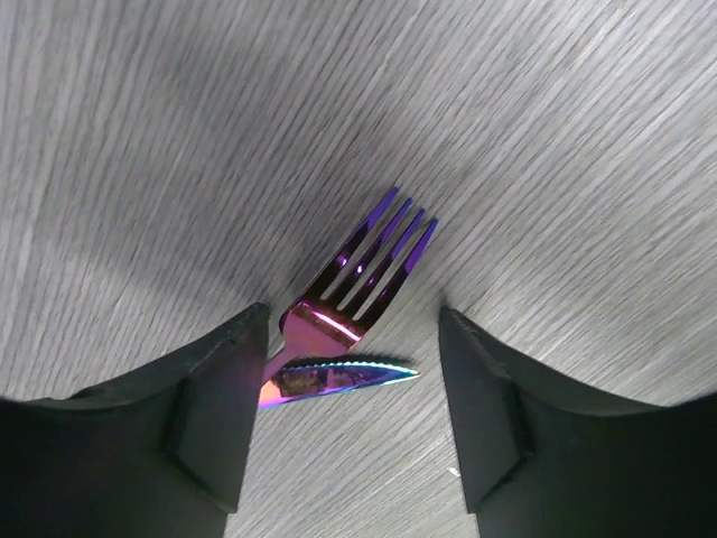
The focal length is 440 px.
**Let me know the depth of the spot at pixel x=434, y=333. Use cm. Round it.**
16

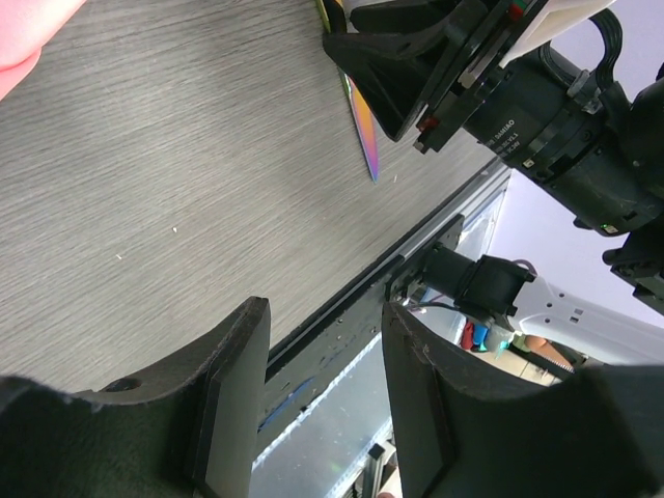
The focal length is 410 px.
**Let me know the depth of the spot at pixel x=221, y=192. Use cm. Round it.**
26

